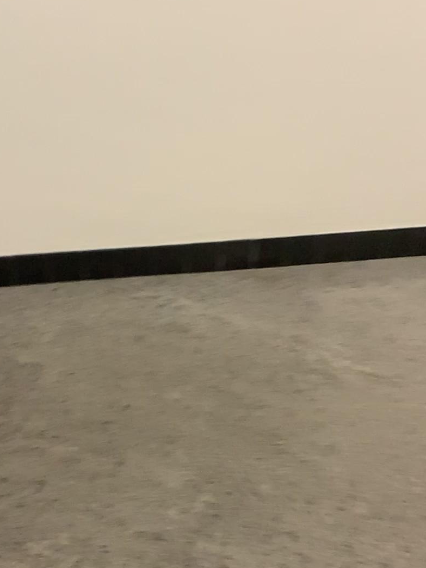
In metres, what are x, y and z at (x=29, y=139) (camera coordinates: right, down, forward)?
(-0.46, -0.37, 2.23)

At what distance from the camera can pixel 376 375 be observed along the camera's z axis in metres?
2.12

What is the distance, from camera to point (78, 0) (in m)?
2.08

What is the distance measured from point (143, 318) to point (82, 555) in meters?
0.81

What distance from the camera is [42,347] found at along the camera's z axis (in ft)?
7.13

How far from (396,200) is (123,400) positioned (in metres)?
1.05

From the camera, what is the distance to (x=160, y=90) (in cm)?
224

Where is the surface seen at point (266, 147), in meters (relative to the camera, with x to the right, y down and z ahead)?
(0.14, -0.37, 2.39)

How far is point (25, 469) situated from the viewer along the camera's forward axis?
1808 mm

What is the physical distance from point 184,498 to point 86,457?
24cm

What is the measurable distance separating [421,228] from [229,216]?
0.59m

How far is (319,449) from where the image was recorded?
6.22 feet

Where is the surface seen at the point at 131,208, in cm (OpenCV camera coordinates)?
(-22, -21, 241)

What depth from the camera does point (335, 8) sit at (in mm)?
2218

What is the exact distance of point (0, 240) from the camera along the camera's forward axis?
237cm

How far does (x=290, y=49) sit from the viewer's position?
2.25 m
